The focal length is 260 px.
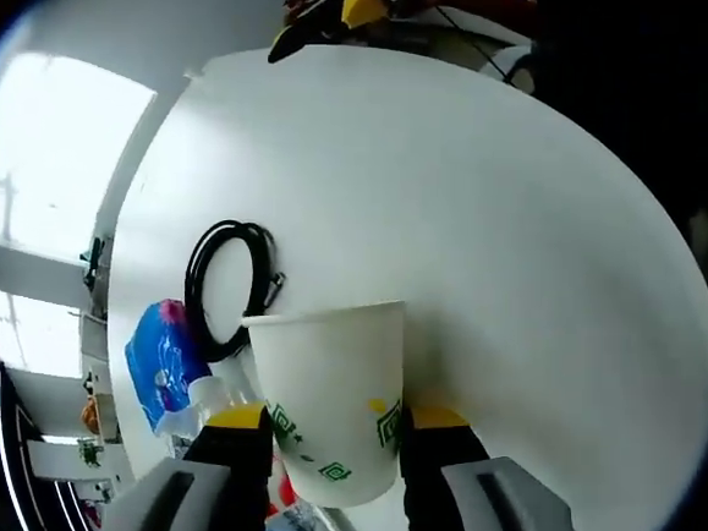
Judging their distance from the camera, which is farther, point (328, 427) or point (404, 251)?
point (404, 251)

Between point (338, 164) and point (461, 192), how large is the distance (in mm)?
101

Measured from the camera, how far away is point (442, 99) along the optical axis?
16.1 centimetres

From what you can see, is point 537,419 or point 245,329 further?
point 245,329

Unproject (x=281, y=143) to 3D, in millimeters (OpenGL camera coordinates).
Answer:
(-75, 130, -246)

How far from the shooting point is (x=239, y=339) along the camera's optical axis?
19.1cm

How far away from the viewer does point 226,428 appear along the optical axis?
73 mm

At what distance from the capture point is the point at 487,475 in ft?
0.153

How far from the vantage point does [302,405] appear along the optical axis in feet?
0.246

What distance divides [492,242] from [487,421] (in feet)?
0.312

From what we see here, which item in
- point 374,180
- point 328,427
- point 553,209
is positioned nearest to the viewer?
point 328,427

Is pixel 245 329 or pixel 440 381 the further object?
pixel 245 329

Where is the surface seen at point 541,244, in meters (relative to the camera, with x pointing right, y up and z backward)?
(0.100, 0.013, -0.111)

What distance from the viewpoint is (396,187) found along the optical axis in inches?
6.47

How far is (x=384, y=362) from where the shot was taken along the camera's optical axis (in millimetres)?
82

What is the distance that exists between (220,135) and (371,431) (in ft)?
1.511

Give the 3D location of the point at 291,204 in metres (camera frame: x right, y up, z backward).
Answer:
(-0.053, 0.052, -0.212)

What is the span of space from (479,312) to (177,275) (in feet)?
1.234

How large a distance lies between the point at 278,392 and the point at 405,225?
0.117 metres

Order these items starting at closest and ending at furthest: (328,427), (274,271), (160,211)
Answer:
1. (328,427)
2. (274,271)
3. (160,211)

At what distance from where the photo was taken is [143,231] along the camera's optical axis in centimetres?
53.1

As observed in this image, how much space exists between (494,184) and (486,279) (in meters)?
0.057

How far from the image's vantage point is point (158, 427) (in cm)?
17.2
